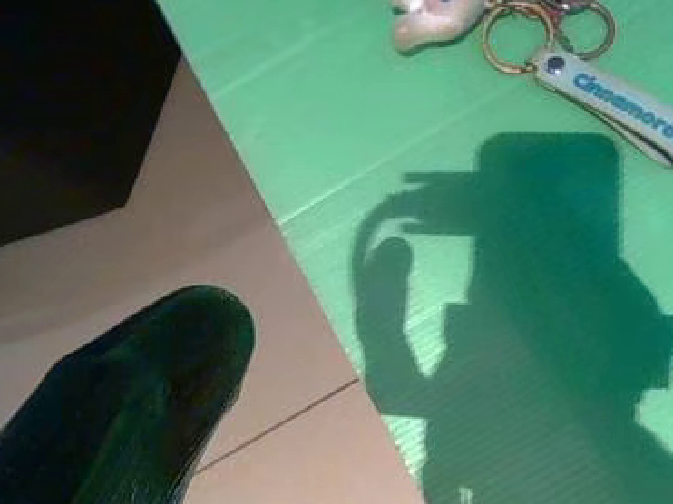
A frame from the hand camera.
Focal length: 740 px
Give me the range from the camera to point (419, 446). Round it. roughly 25cm
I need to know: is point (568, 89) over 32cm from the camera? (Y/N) N
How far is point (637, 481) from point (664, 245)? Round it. roughly 8cm
